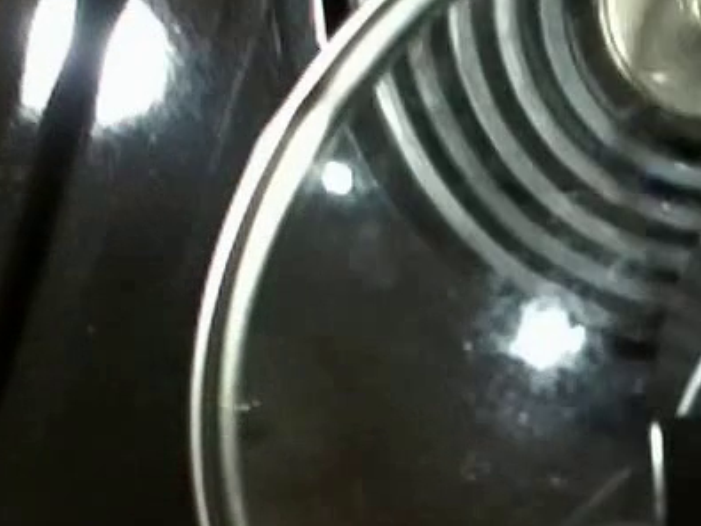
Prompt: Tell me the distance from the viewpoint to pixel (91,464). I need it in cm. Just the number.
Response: 40.8

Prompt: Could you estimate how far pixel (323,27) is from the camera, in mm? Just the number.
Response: 363

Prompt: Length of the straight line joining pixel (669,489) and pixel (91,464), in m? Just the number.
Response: 0.289

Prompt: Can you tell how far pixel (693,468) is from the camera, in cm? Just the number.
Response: 14.6

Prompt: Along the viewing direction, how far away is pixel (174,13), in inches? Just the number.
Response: 14.5

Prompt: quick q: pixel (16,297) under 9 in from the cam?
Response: no

